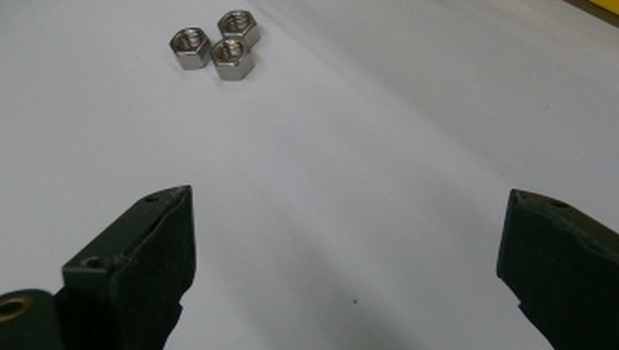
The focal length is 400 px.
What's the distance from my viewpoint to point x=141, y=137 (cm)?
Approximately 21.3 centimetres.

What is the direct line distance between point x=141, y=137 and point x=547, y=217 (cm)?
approx 19.2 centimetres

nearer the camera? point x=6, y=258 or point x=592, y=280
Point x=592, y=280, I think.

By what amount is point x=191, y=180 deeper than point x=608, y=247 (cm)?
Point x=191, y=180 sits 12.7 centimetres further back.

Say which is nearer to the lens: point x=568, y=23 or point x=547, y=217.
Point x=547, y=217, it seems.

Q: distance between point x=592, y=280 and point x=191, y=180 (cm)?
Straight line: 16.7 centimetres.

